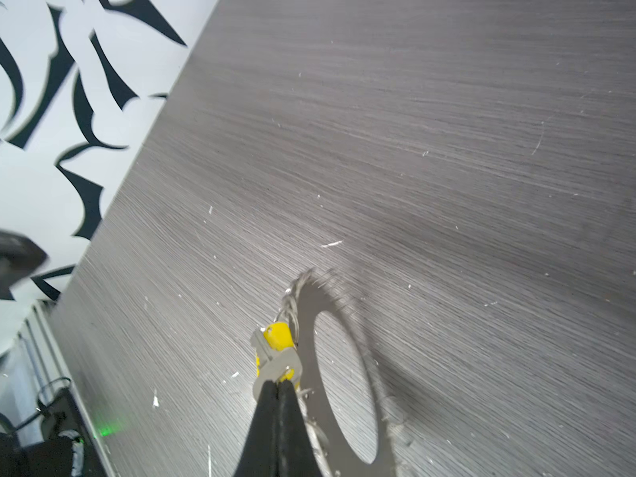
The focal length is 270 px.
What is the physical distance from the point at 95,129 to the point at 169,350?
1.387 feet

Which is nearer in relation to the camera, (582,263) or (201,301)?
(582,263)

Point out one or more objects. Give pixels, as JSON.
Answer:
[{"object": "keyring", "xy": [308, 299]}, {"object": "key", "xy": [277, 336]}]

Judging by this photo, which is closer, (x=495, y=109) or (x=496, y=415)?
(x=496, y=415)

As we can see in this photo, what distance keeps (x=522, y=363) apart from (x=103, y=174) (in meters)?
0.68

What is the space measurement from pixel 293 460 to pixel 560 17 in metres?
0.39

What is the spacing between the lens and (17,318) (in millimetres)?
455

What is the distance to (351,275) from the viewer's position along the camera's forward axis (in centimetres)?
27.7

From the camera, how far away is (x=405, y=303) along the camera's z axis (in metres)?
0.26

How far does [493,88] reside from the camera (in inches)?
11.09

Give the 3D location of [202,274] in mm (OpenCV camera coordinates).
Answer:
(-158, 46, 340)

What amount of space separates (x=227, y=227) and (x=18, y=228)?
0.42 m

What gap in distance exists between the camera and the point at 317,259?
0.29 m

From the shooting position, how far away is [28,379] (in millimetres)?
413

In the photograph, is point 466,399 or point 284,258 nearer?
point 466,399

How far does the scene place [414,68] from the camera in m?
0.32

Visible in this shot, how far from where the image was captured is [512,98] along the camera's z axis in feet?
0.90

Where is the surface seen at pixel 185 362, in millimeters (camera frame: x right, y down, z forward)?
(-168, 147, 313)
